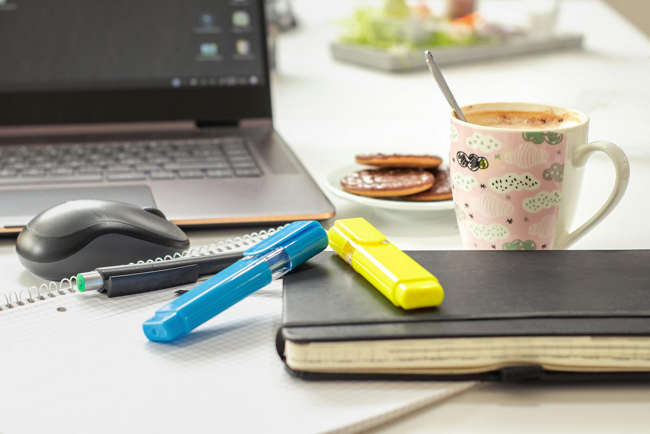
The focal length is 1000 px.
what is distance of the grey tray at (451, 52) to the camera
1.329 m.
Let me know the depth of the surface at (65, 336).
0.530 m.
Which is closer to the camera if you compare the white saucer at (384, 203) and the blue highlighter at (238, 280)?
The blue highlighter.
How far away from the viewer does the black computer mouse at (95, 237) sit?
0.590 m.
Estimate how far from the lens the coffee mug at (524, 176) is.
0.578 m.
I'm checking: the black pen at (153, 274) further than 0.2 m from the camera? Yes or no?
Yes.
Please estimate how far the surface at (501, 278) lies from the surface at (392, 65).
0.825 m.
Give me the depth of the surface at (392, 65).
1.318 m.
